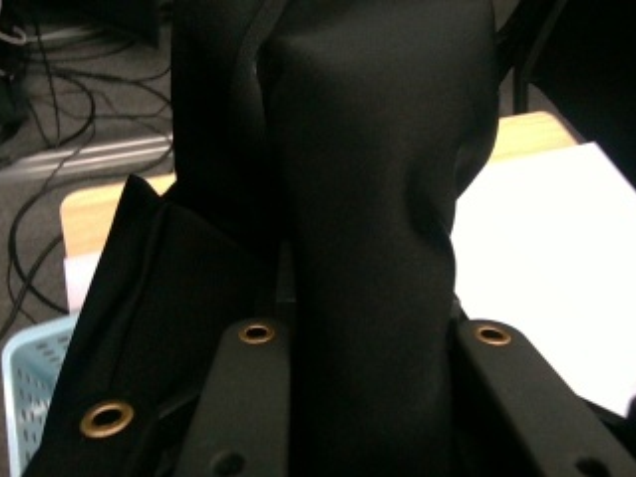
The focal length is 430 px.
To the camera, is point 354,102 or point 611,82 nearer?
point 354,102

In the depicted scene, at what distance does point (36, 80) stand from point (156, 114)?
1.333ft

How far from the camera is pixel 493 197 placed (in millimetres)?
621

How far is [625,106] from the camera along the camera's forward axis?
4.023ft

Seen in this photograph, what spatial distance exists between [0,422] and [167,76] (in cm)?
115.7

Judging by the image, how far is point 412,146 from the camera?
80mm

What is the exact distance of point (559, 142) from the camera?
739 millimetres

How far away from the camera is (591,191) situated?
2.188 feet

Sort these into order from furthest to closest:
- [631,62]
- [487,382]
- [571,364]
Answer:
[631,62]
[571,364]
[487,382]

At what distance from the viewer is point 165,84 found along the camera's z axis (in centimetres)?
150.2

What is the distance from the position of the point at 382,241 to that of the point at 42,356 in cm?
36.9

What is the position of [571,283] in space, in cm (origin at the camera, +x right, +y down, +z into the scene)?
(33.4, 5.9, 57.1)

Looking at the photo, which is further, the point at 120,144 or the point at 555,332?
the point at 120,144

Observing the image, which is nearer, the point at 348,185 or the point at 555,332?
the point at 348,185

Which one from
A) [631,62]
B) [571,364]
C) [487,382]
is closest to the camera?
[487,382]

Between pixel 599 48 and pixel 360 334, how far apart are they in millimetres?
1572

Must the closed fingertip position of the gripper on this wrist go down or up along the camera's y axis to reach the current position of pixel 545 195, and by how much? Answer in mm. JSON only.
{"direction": "up", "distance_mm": 71}

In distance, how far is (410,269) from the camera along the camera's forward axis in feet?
0.249

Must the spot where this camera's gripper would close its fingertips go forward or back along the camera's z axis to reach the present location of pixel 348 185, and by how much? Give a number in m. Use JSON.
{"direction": "back", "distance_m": 0.035}

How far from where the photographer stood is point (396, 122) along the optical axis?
0.259ft

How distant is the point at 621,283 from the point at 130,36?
1.657 meters

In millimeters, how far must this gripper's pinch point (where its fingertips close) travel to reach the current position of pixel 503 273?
502

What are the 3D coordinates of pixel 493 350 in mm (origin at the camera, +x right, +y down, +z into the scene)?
(30, 19, 73)

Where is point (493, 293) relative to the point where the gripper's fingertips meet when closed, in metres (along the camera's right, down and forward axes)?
(0.211, 0.060, 0.425)

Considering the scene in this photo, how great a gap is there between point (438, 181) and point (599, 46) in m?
1.550

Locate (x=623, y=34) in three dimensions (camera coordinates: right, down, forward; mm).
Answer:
(855, -571, 1215)

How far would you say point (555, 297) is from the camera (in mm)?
555
